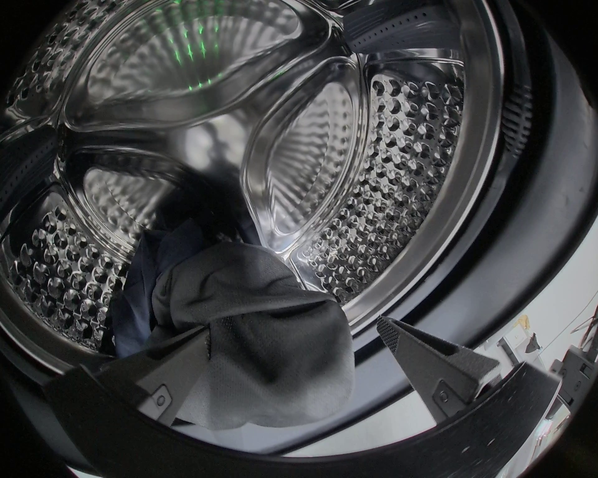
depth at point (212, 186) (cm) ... 19.3
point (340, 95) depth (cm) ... 21.0
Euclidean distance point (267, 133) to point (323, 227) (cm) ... 22.9
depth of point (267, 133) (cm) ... 18.5
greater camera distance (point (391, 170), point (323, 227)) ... point (323, 227)
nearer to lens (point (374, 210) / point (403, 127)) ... point (403, 127)
